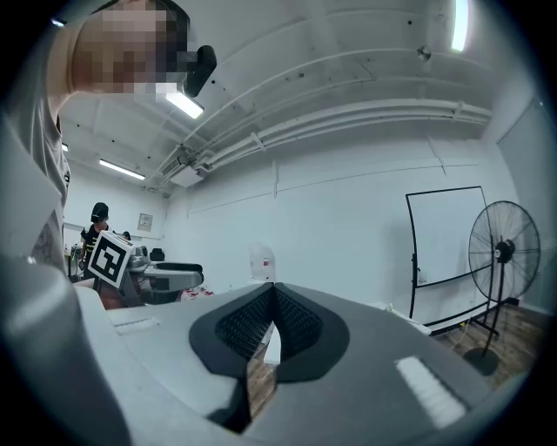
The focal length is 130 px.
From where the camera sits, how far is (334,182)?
5.115 feet

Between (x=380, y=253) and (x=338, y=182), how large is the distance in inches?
38.19

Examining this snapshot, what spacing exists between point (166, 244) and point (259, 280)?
3853mm

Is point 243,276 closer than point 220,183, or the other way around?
point 243,276

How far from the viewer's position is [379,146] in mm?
1355

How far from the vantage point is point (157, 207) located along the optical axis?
3.527m

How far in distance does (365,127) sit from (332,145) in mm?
598

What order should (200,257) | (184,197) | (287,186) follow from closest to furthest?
(287,186) < (200,257) < (184,197)

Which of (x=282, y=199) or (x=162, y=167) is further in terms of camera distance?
(x=162, y=167)

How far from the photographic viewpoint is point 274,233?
1814mm

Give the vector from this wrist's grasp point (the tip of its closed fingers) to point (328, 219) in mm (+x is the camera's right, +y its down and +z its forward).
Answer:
(607, -77, 1416)

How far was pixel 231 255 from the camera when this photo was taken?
2.095m

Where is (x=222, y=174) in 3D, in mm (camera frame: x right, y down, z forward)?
(-1219, -1005, 2630)

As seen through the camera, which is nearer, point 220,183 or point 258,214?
point 258,214

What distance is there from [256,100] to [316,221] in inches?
82.65

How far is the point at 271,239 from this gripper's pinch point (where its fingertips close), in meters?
1.729

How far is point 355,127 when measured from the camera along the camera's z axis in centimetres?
154.5

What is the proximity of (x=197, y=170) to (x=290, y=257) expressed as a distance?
2.507 m

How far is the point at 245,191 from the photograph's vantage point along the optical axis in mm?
2213

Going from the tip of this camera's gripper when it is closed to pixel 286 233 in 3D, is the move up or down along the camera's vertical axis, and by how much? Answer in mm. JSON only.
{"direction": "down", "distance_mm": 106}

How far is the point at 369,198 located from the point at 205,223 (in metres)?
2.900

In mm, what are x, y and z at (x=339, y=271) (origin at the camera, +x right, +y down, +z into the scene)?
(693, 570, 1357)

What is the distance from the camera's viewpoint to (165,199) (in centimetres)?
379.1

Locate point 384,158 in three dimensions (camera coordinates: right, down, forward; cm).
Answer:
(134.7, -80.4, 131.5)

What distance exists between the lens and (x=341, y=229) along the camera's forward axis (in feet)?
4.699

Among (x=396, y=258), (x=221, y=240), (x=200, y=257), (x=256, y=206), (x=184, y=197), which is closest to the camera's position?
(x=396, y=258)

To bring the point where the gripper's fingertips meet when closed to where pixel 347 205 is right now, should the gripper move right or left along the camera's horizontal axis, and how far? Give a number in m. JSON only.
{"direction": "right", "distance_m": 0.824}
